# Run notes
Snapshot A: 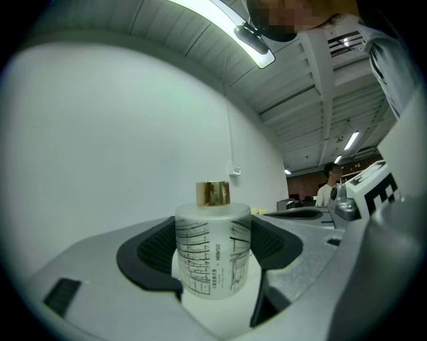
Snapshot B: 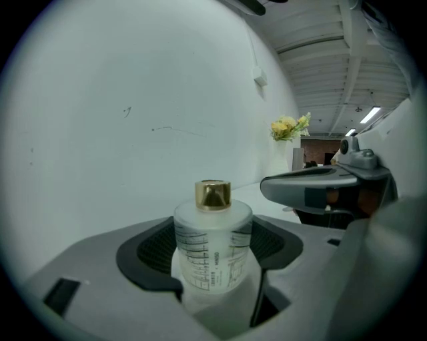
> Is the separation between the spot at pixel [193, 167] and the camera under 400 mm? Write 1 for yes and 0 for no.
1
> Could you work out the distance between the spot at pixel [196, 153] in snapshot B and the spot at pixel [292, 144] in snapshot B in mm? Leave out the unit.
1390
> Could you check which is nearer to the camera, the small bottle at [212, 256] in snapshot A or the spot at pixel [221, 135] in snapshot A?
small bottle at [212, 256] in snapshot A
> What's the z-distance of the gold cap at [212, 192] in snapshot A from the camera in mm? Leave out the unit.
77
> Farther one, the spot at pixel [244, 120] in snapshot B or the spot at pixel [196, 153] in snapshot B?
spot at pixel [244, 120] in snapshot B
